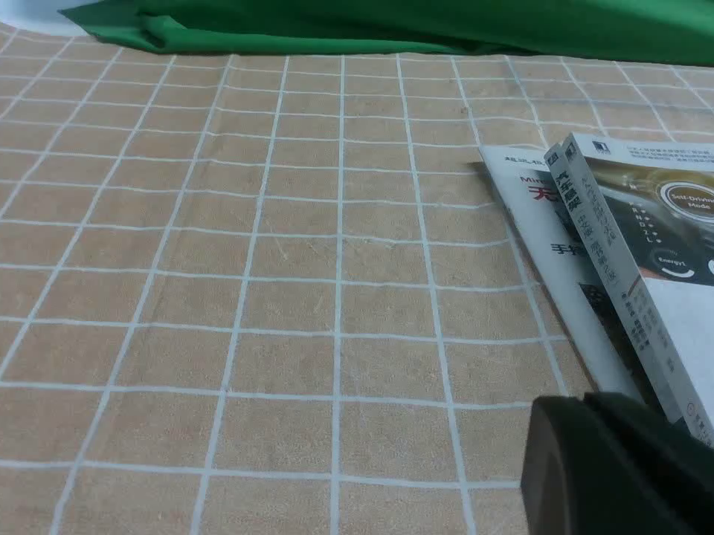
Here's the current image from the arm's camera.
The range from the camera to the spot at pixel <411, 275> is 40.6 cm.
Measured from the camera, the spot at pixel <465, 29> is 63.7 cm away.
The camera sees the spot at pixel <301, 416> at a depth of 32.3 cm.
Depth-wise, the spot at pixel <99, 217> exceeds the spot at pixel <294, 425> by 12.9 cm.
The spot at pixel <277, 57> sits 66.2 cm from the camera.
